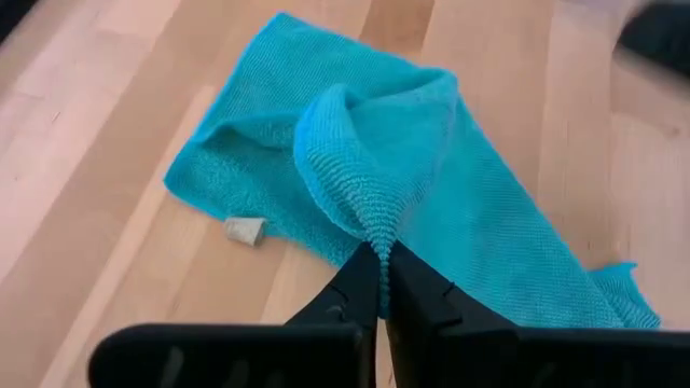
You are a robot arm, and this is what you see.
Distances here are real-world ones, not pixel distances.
Let me check the distance from pixel (189, 100) to pixel (606, 191).
Just about 291 mm.
Is the separation between pixel (514, 137) and the camera under 100 mm?
No.
How much distance separates the camera from pixel (189, 100)?
245 mm from the camera.
Give me the range from the camera to pixel (585, 66).
Its depth is about 271 mm.
distance from camera to pixel (606, 191)?
It's 229 mm away.
In this photo, does pixel (291, 80) lie less than 500 mm from the point the shot was taken from?
Yes.
When you look at this picture and think about how far things are from the camera, which would you say is nearer, pixel (670, 215) or pixel (480, 26)?
It looks like pixel (670, 215) is nearer.
